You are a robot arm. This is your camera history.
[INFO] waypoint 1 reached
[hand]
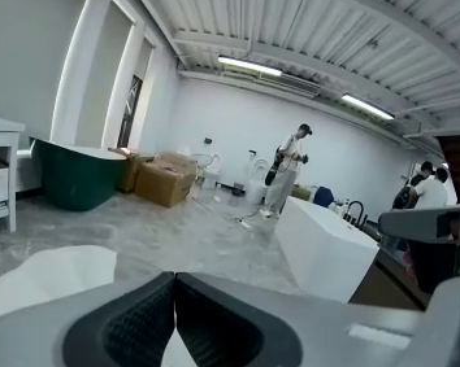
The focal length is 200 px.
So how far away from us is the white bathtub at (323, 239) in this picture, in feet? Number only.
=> 5.3
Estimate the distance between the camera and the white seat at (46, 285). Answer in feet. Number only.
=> 1.7
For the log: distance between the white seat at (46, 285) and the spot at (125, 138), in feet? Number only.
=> 10.3
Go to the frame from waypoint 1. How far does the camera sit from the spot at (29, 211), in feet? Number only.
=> 3.5
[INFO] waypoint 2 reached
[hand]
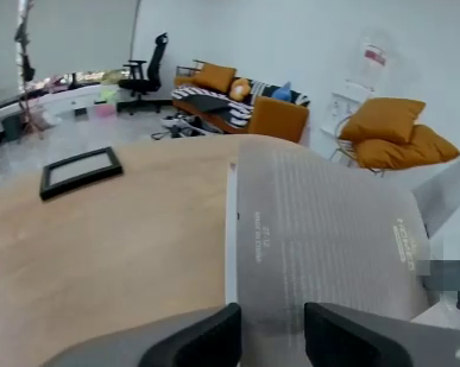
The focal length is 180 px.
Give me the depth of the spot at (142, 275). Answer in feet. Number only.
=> 0.6
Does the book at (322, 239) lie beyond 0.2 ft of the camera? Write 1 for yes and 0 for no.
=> 1
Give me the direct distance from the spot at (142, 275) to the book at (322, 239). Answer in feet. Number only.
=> 0.6
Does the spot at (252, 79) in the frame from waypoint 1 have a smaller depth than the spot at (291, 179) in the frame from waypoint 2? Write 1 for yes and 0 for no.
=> 0
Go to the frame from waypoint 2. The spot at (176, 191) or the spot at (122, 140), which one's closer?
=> spot at (176, 191)
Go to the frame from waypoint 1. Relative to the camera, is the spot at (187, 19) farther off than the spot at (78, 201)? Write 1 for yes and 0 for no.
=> 1
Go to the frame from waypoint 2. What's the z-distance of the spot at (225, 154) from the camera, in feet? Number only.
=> 1.5
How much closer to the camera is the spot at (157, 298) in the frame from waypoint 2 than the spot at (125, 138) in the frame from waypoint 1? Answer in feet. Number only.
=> 9.7
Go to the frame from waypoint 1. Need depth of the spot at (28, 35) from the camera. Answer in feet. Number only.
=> 2.7
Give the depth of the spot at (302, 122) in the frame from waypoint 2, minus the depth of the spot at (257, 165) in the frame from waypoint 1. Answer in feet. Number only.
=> -9.6
